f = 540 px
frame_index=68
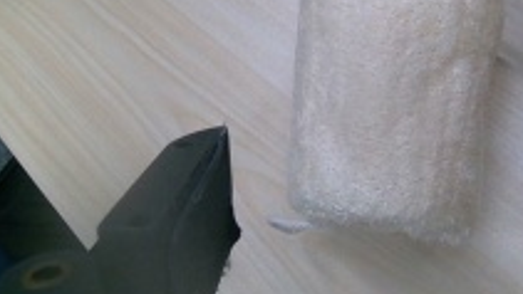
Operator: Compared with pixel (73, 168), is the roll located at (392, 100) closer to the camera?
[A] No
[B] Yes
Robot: [B]
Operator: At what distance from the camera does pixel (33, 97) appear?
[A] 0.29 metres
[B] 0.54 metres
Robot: [A]
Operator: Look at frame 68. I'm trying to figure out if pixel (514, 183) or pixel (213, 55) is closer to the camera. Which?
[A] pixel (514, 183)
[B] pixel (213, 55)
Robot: [A]
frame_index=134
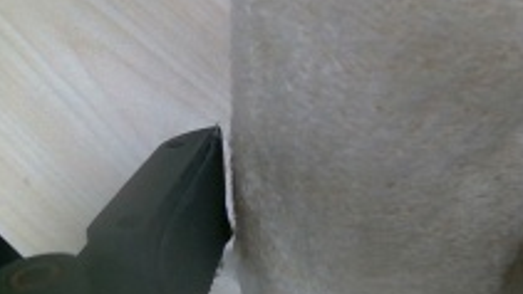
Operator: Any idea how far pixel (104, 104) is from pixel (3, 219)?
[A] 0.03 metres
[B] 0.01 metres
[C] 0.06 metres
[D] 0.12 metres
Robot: [C]
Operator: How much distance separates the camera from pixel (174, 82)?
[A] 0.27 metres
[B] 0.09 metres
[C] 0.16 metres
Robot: [C]
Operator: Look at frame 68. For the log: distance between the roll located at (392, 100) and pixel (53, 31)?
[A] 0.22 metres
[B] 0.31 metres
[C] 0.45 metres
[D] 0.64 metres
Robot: [A]
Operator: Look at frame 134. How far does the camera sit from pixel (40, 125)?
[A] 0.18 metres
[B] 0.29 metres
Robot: [A]
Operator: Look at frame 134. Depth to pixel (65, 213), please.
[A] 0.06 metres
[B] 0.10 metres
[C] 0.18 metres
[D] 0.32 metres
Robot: [C]
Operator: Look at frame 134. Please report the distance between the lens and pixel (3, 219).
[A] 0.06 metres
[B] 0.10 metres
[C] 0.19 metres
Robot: [C]
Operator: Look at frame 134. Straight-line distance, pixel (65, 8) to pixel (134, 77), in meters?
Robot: 0.03 metres
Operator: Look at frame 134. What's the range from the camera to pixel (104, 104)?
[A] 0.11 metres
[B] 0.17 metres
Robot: [B]
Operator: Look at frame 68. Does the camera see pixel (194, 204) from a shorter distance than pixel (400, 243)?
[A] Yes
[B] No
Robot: [A]
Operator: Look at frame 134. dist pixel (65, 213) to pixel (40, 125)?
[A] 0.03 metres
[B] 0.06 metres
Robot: [A]
